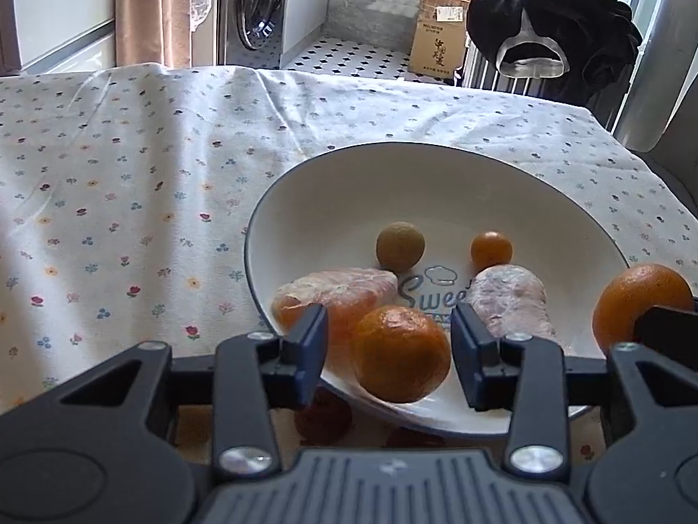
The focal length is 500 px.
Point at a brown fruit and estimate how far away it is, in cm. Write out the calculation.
Position in the image: (398, 247)
Endpoints: (382, 230), (415, 263)
Apparent size = √((415 − 382)² + (263 − 230)²) = 47 px
Physical size ≈ 2.6 cm
Distance = focal length × physical size ÷ apparent size = 500 × 2.6 ÷ 47 = 27.7 cm
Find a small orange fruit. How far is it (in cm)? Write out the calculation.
Position in the image: (491, 250)
Endpoints: (470, 255), (511, 243)
Apparent size = √((511 − 470)² + (255 − 243)²) = 43 px
Physical size ≈ 2.4 cm
Distance = focal length × physical size ÷ apparent size = 500 × 2.4 ÷ 43 = 27.9 cm
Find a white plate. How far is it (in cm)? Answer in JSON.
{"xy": [321, 217], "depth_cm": 27.3}
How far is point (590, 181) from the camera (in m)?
0.397
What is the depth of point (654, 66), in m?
1.145
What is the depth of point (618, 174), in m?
0.423
